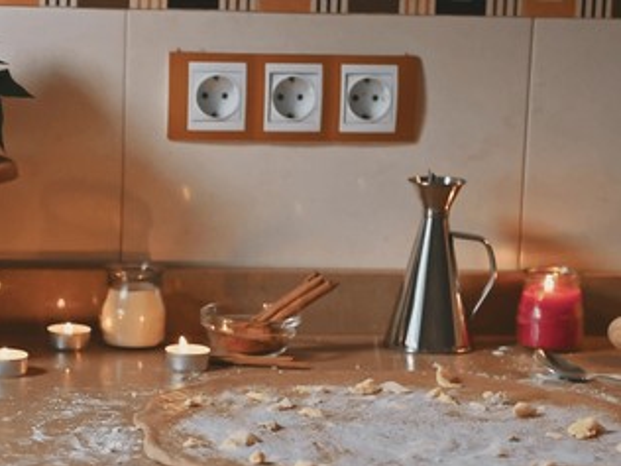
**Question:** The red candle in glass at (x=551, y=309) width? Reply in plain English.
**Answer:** roughly 0.06 metres

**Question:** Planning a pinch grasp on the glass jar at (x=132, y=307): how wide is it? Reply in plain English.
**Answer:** That'd be about 0.05 metres.

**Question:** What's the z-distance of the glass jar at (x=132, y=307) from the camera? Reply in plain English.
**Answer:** Roughly 2.08 metres from the viewpoint.

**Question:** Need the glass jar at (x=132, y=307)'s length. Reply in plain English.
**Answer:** My estimate is 0.07 metres.

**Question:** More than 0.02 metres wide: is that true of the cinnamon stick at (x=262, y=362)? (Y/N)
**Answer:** N

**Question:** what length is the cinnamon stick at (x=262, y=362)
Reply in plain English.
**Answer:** Looks like 0.08 metres.

